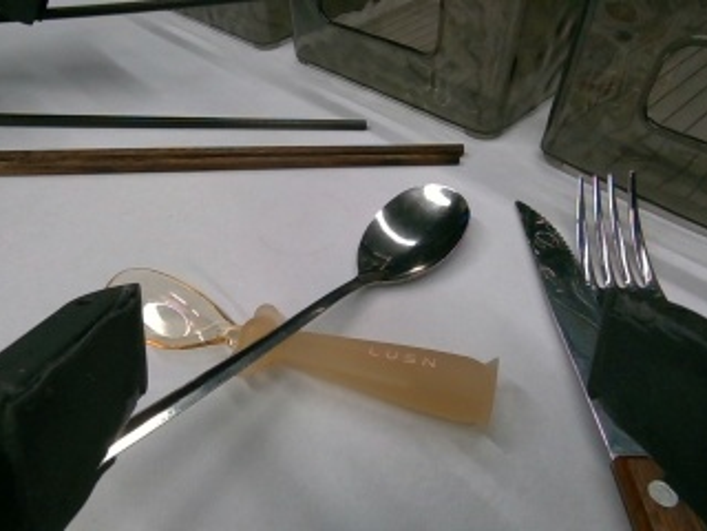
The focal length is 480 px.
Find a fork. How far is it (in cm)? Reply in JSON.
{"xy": [613, 257], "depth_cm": 17.0}
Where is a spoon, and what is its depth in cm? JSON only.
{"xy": [414, 233], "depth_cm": 18.0}
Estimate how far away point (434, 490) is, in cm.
12.6
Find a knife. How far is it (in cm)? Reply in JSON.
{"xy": [641, 476], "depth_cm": 11.5}
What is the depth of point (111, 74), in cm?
32.3
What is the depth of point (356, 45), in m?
0.256
